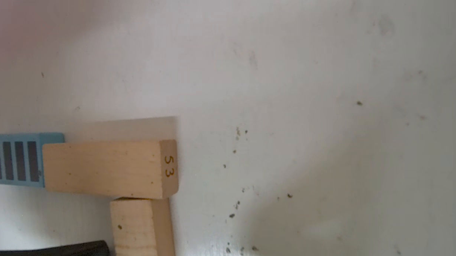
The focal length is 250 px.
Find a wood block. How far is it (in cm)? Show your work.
Pixel: (113, 169)
Opposite edges: (109, 141), (111, 195)
Size in the image = sqrt((111 - 109)^2 + (195 - 141)^2) = 54 px
Real size: about 2.5 cm
Distance = focal length * real size / size in the image = 250 * 2.5 / 54 = 11.6 cm
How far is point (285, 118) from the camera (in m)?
0.107
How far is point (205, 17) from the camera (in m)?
0.115
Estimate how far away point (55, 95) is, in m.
0.150
